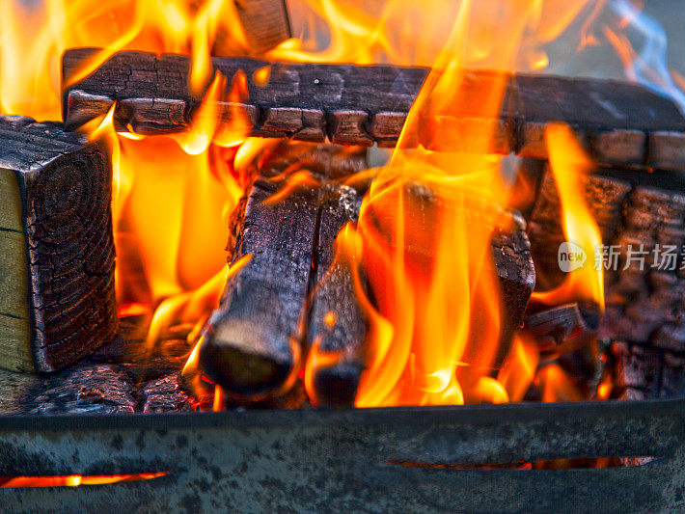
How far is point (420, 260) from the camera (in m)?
0.956
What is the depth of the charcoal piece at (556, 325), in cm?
98.7
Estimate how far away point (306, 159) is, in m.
0.998
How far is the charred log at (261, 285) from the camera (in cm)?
90.5
